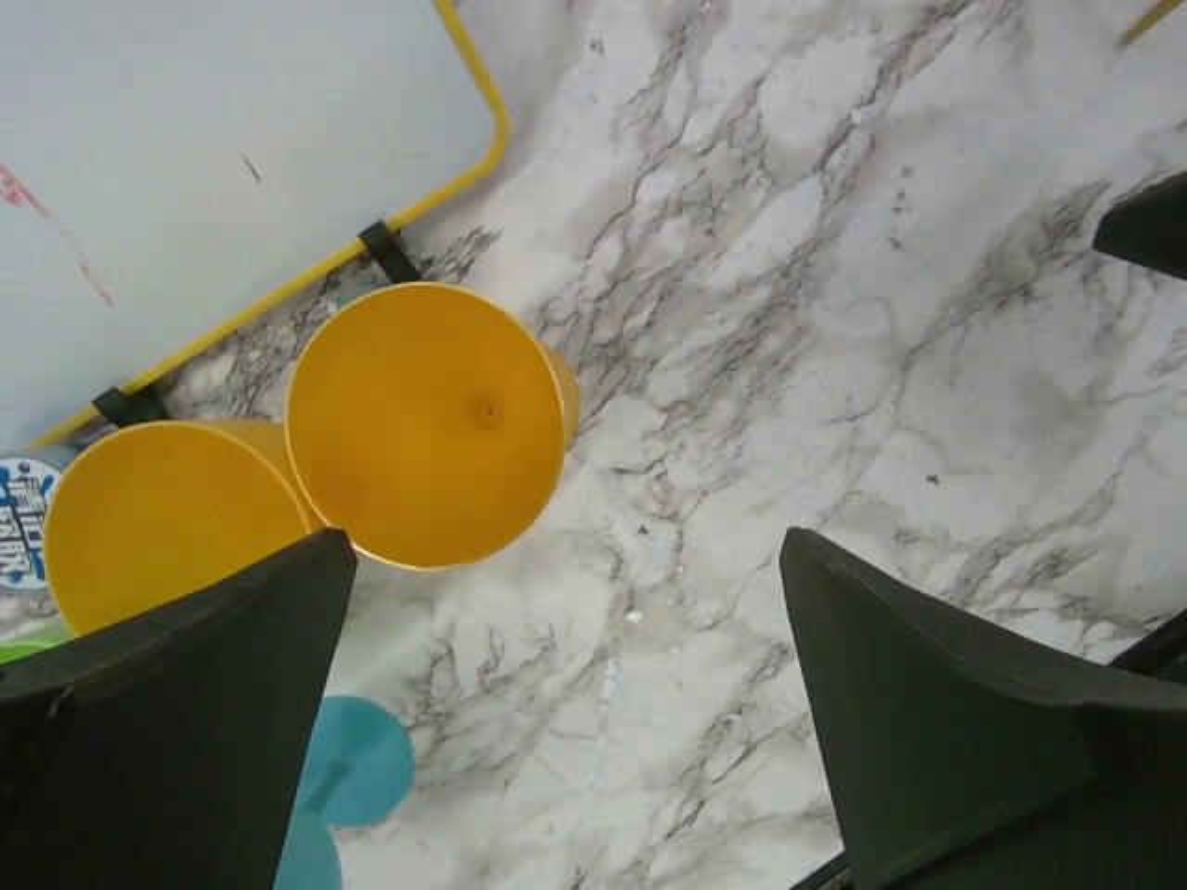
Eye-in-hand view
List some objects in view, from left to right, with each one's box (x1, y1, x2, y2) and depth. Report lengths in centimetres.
whiteboard with yellow frame: [0, 0, 506, 449], 28.7 cm
round blue white container: [0, 445, 80, 595], 31.1 cm
orange plastic cup: [45, 421, 319, 634], 24.9 cm
orange plastic cup: [286, 284, 579, 569], 29.5 cm

